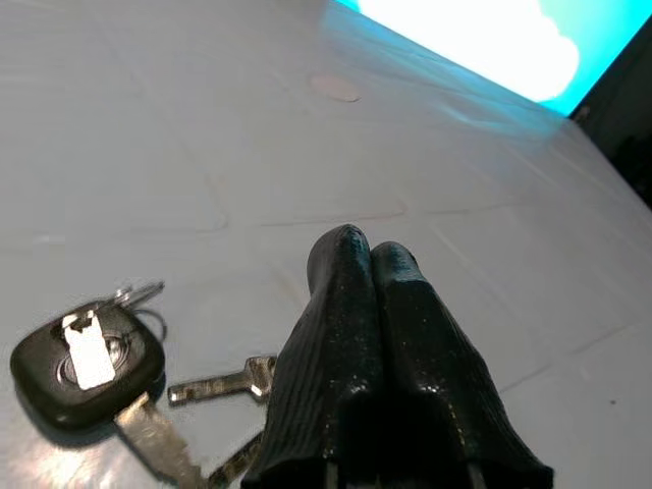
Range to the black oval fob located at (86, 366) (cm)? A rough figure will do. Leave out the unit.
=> 11
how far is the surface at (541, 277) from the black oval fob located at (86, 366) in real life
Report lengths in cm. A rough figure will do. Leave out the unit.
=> 26
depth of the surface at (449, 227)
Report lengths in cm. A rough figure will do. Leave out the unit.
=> 26
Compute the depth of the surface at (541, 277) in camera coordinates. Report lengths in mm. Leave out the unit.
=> 266
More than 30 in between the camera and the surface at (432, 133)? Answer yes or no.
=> No.
